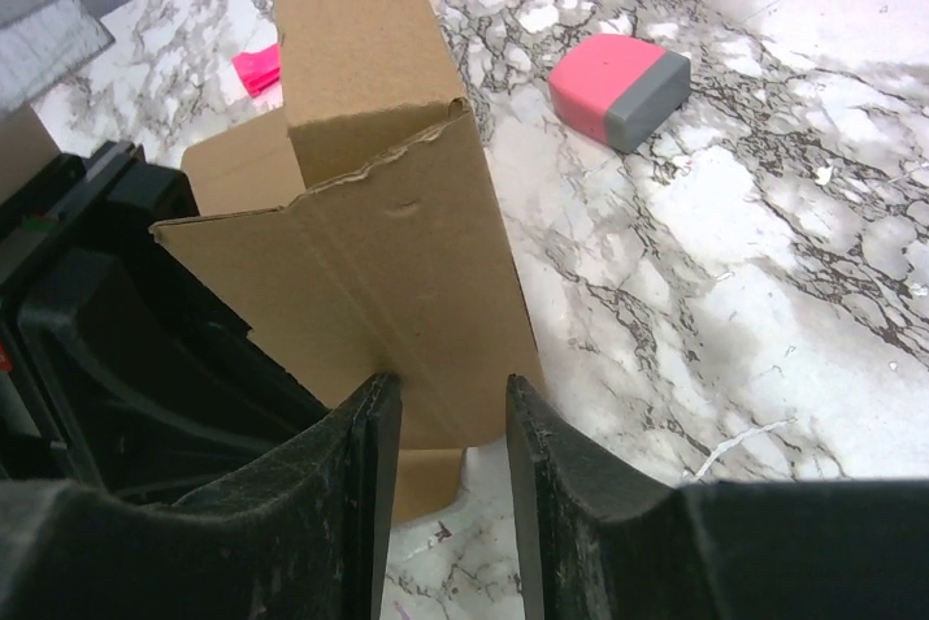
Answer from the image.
[request] From the camera's view, which side of the pink eraser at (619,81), left or right, is nearer to the gripper?
[reply] left
[request] Relative to the pink eraser, is the camera's pointing error a rightward one?
[reply] no
